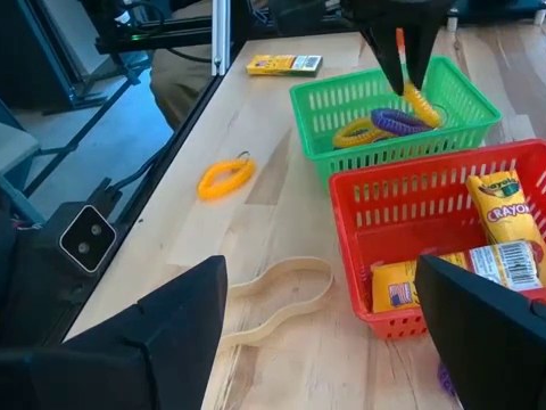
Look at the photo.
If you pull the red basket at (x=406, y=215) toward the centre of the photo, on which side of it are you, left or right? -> left
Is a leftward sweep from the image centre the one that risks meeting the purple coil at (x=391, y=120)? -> no
